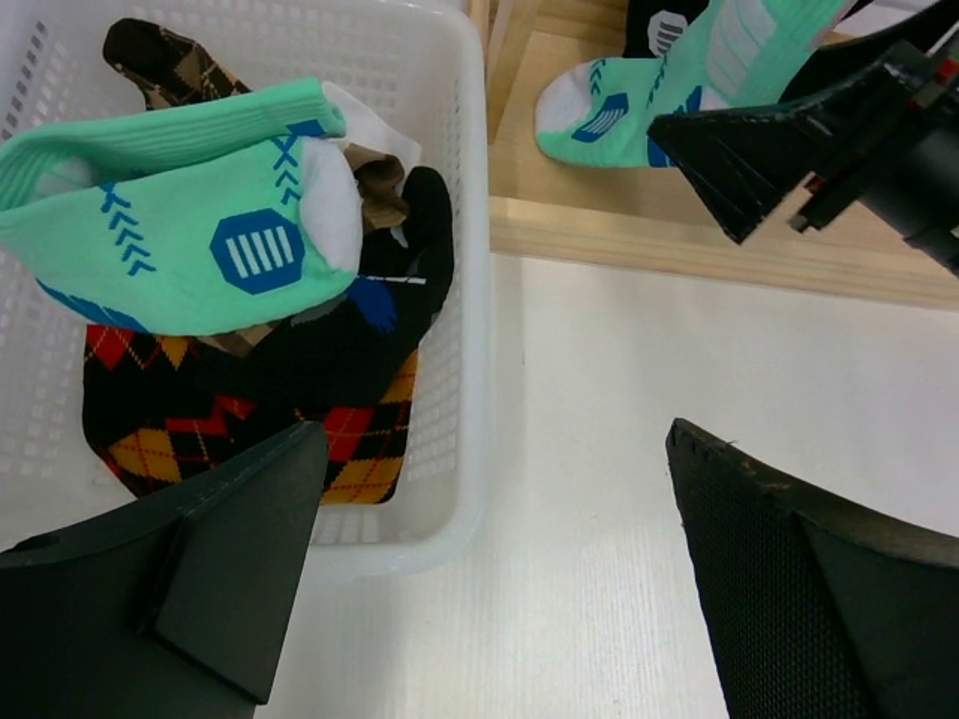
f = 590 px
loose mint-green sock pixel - 197,225
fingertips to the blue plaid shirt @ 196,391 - can't see any blue plaid shirt
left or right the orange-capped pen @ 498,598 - not in the image
